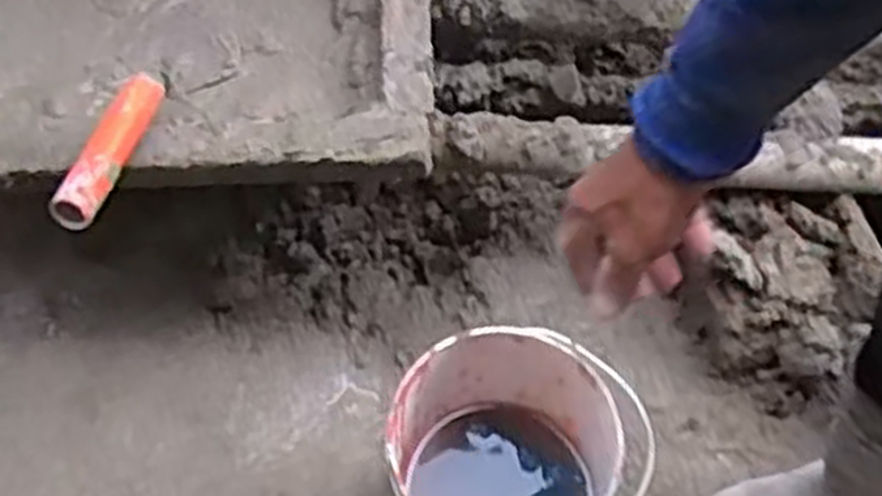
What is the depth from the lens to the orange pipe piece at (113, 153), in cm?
79.5
